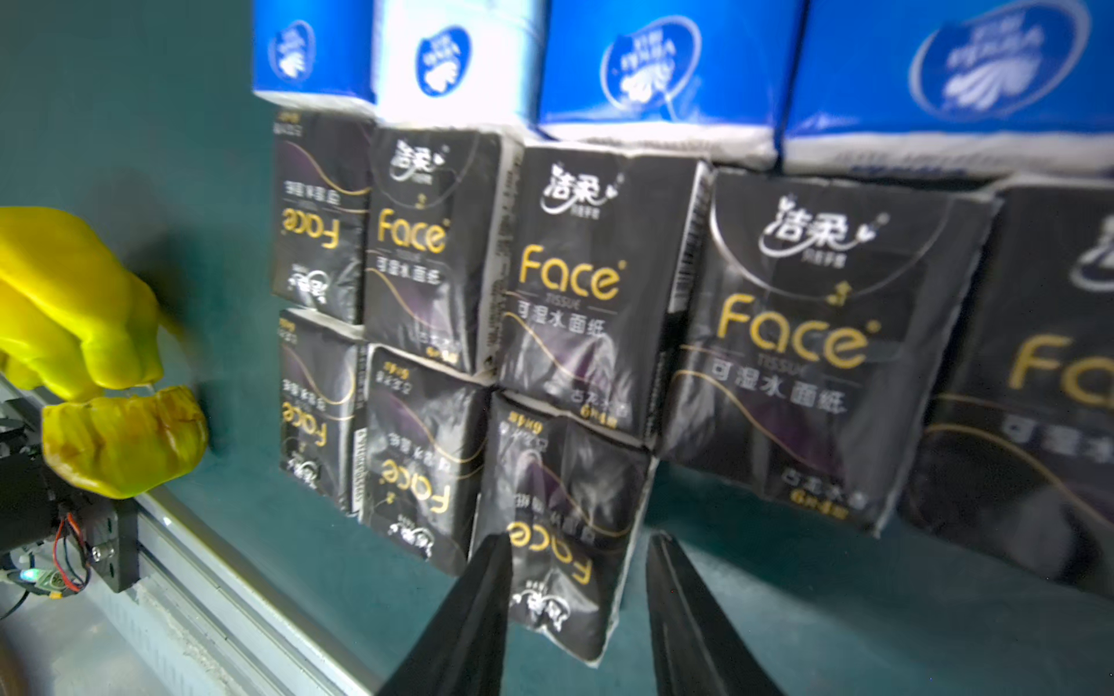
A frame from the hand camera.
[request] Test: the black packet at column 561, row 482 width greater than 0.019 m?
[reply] yes
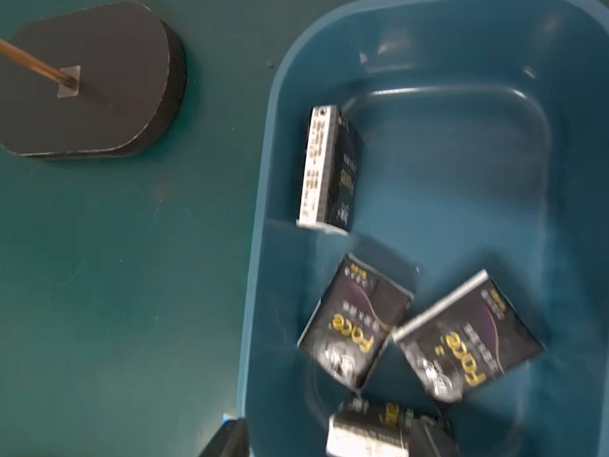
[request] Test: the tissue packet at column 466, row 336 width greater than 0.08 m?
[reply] no
